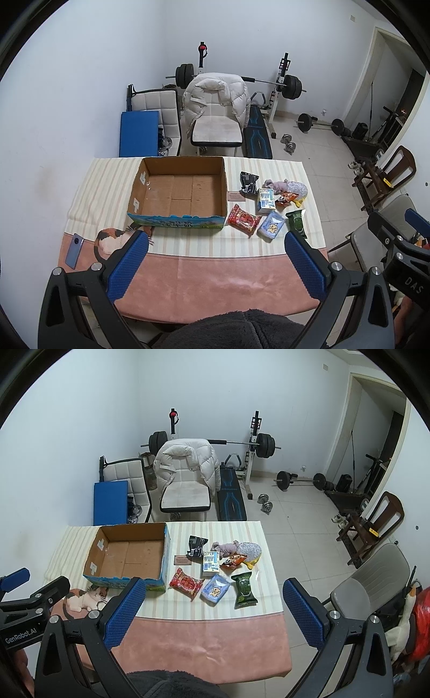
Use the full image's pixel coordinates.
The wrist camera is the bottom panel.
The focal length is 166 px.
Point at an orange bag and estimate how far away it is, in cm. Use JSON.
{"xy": [232, 560], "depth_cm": 61.0}
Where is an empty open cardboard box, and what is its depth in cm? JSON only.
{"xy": [129, 553], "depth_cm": 65.4}
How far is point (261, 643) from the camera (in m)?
0.453
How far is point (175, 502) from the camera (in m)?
1.341
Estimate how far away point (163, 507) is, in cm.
129.9
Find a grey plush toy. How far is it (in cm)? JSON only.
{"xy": [225, 547], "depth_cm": 66.0}
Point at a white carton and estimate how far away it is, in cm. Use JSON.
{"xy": [211, 564], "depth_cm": 61.0}
